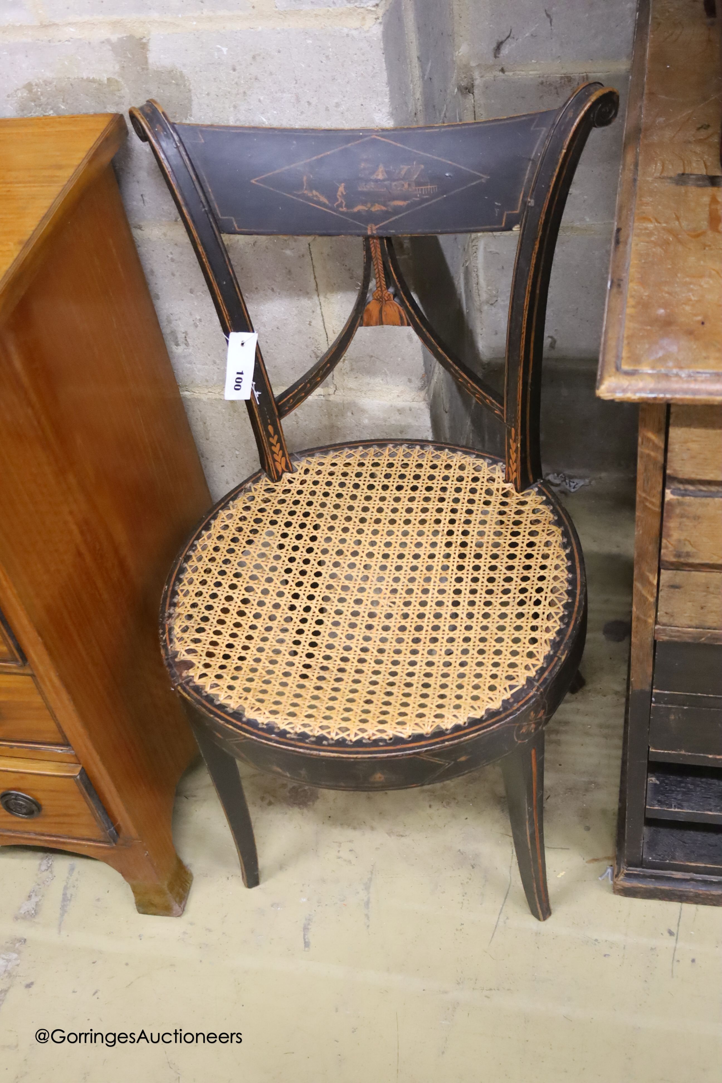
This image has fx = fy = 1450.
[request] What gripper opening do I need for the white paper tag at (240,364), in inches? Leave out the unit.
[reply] 1.2
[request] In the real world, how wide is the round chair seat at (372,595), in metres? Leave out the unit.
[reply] 0.414
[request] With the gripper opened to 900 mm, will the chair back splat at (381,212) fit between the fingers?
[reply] yep
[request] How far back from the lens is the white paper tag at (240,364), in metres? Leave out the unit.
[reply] 1.497
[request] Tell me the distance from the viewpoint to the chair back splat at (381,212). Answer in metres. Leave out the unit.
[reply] 1.430
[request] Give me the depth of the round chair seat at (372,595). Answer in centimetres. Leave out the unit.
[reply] 146.0
